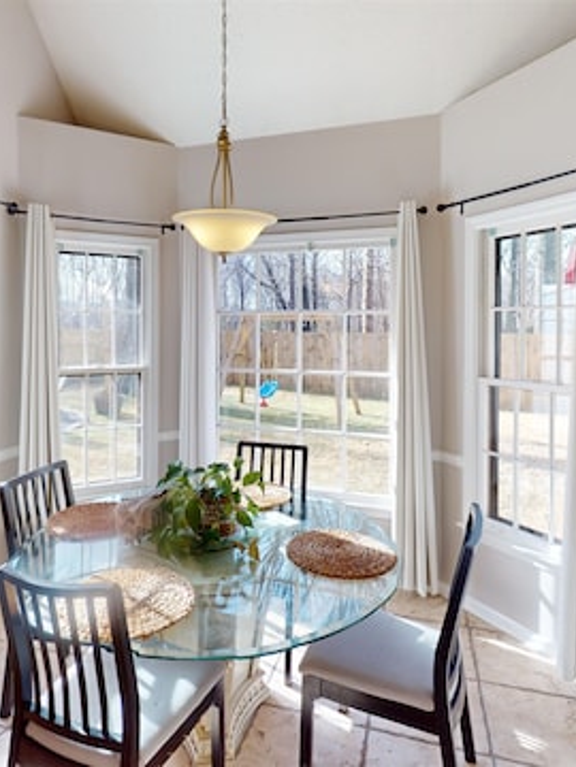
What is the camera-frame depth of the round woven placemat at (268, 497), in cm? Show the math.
Edges: (246, 496), (291, 494)
Physical span across the line of sight ≈ 21.2 cm
Span in pixels = sqrt((291 - 246)^2 + (496 - 494)^2) = 45 px
Focal length ≈ 580 px
Depth = focal length * physical span / span in pixels = 580 * 21.2 / 45 = 273.2 cm
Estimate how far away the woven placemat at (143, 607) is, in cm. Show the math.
Edges: (97, 602), (194, 602)
Physical span across the line of sight ≈ 30.5 cm
Span in pixels = 194 - 97 = 97 px
Depth = focal length * physical span / span in pixels = 580 * 30.5 / 97 = 182.4 cm
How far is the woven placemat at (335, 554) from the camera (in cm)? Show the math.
Edges: (285, 548), (397, 562)
Physical span across the line of sight ≈ 40.9 cm
Span in pixels = sqrt((397 - 285)^2 + (562 - 548)^2) = 113 px
Depth = focal length * physical span / span in pixels = 580 * 40.9 / 113 = 209.9 cm
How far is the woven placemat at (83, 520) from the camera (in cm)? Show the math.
Edges: (47, 522), (118, 519)
Physical span across the line of sight ≈ 29.5 cm
Span in pixels = sqrt((118 - 47)^2 + (522 - 519)^2) = 71 px
Depth = focal length * physical span / span in pixels = 580 * 29.5 / 71 = 241.0 cm
